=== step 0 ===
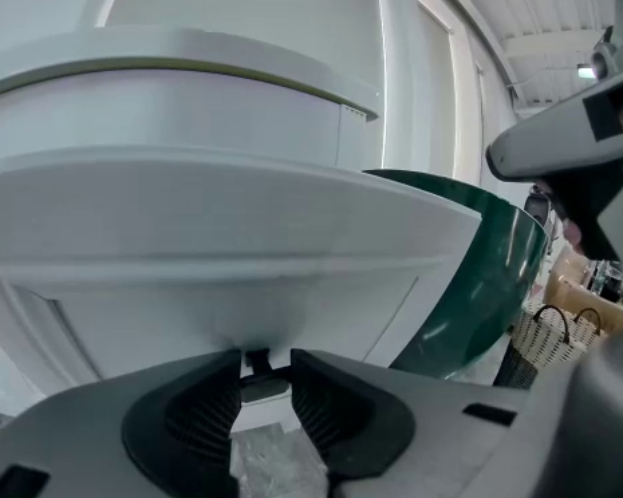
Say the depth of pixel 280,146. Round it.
9 inches
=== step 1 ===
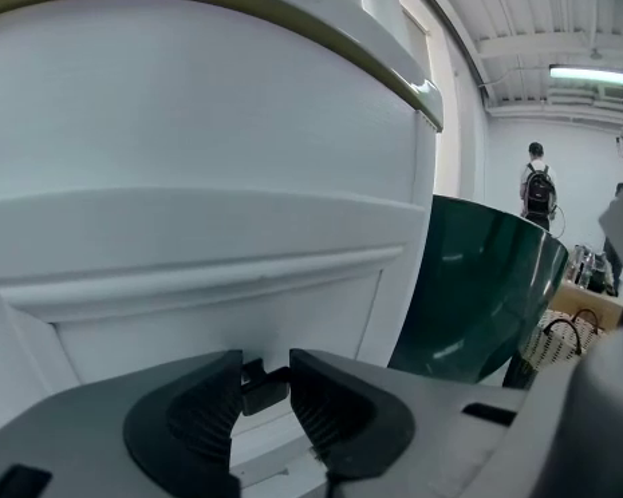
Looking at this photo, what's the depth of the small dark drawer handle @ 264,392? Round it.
4 inches
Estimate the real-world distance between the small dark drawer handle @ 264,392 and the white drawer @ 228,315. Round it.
2 inches
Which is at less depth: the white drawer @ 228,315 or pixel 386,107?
the white drawer @ 228,315
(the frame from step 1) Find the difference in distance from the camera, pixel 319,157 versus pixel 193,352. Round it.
1 inch
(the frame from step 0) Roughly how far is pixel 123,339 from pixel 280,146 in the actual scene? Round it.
10 inches
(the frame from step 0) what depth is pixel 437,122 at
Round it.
56 inches
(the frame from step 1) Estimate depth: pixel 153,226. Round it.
2 inches
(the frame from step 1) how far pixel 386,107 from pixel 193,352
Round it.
8 inches
